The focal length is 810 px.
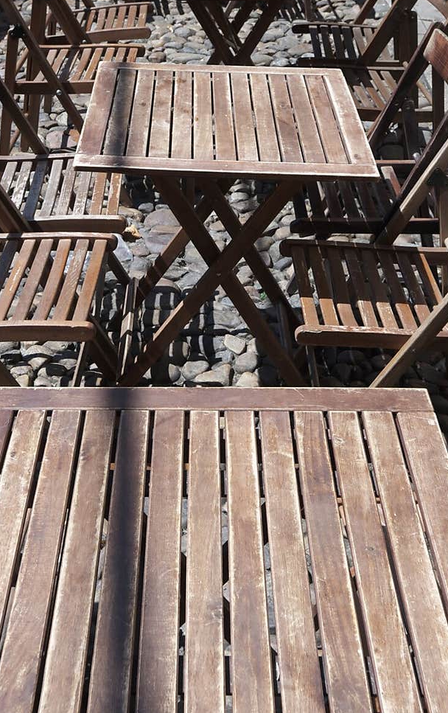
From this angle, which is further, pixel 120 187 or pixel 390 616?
pixel 120 187

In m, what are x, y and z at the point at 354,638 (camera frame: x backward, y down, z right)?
(-1.37, 0.48, 0.22)

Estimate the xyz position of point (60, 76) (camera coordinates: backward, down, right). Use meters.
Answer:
(-4.35, -1.48, -0.87)

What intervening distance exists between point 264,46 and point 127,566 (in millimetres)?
5436

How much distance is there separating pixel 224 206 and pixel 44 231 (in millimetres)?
720

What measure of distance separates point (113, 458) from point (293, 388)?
44cm

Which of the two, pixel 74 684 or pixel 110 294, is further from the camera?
pixel 110 294

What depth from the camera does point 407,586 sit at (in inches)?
57.0

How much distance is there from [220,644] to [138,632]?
14 cm

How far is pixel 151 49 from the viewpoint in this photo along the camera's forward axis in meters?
6.10

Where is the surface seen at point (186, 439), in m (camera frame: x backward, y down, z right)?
(-1.84, 0.19, -0.09)

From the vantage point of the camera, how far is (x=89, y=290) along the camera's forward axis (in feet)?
8.75

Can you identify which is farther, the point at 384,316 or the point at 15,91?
the point at 15,91

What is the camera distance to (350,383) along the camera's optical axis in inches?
129

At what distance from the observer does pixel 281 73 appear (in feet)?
10.4

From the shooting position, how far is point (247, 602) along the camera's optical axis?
142 centimetres

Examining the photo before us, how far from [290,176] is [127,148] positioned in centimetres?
54

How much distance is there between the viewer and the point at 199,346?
3.48 meters

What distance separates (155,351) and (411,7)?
237cm

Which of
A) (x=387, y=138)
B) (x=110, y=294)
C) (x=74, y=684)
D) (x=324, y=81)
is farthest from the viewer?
(x=387, y=138)

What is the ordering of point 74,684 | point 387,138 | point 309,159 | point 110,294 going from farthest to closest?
point 387,138
point 110,294
point 309,159
point 74,684

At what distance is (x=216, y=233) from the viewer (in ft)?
13.6

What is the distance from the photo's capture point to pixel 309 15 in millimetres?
6352
